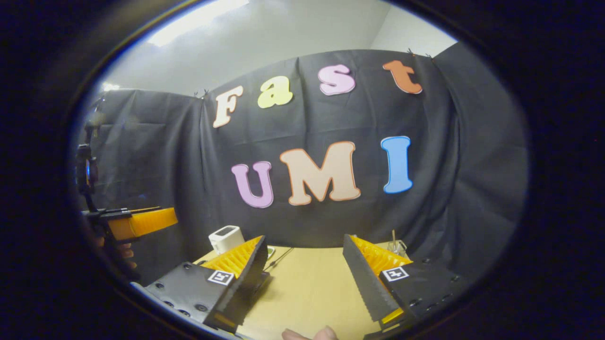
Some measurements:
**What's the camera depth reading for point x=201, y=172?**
approx. 92.9cm

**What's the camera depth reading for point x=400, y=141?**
approx. 61.5cm

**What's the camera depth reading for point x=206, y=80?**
approx. 92.7cm

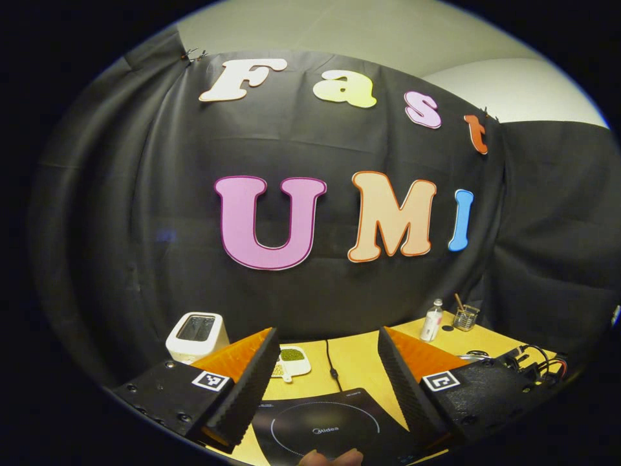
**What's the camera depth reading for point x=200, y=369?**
approx. 6.9cm

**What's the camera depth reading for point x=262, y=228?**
approx. 57.9cm

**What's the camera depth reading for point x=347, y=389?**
approx. 37.1cm

